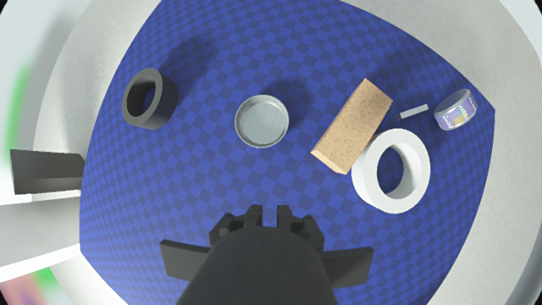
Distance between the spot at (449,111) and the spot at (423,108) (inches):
2
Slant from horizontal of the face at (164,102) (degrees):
90
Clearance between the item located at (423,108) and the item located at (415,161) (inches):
1
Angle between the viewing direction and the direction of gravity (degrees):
7
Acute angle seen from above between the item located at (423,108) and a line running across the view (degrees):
18
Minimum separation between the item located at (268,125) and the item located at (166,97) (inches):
5
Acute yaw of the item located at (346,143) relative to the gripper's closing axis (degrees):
54
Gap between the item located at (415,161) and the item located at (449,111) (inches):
3
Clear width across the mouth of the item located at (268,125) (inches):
3
